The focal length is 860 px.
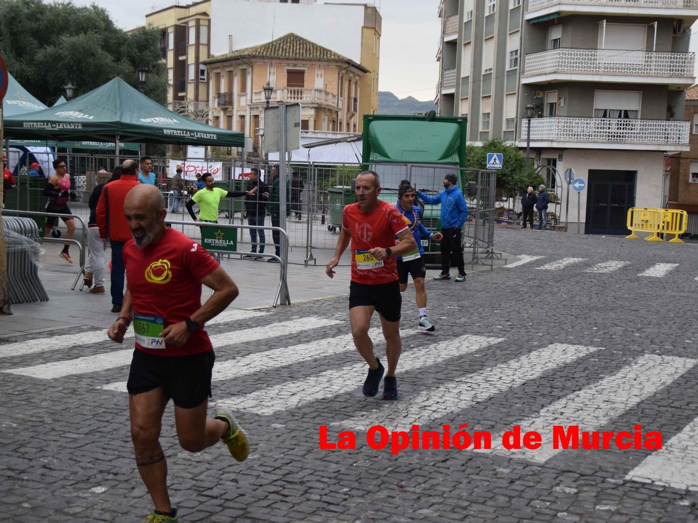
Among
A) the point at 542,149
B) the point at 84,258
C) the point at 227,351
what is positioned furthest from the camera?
the point at 542,149

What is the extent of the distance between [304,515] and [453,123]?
49.0 ft

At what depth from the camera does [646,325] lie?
11163 mm

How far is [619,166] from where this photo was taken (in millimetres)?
43095

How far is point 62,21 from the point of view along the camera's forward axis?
42.0 metres

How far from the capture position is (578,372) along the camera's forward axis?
8124 millimetres

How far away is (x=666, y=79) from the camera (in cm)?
4172

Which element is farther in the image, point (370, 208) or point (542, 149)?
point (542, 149)

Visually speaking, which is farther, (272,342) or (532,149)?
(532,149)

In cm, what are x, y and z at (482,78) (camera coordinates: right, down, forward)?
(776, -1059, 4996)

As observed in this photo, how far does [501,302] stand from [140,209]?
31.0 ft

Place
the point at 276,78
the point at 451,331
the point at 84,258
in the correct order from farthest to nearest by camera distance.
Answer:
the point at 276,78
the point at 84,258
the point at 451,331

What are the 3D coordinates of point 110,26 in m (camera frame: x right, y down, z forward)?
(-12.02, -11.82, 43.70)

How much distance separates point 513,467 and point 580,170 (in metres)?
39.7

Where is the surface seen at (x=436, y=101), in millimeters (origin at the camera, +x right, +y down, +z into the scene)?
(6581, -12052, 64825)

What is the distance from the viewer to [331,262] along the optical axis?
7.51 metres

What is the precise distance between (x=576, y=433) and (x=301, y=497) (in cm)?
229

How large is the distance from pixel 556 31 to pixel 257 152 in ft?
93.5

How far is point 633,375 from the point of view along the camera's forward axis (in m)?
8.03

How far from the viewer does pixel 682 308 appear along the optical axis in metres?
12.8

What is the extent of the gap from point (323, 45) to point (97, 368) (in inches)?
2703

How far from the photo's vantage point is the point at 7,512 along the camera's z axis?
4393 millimetres

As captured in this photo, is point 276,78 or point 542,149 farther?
point 276,78
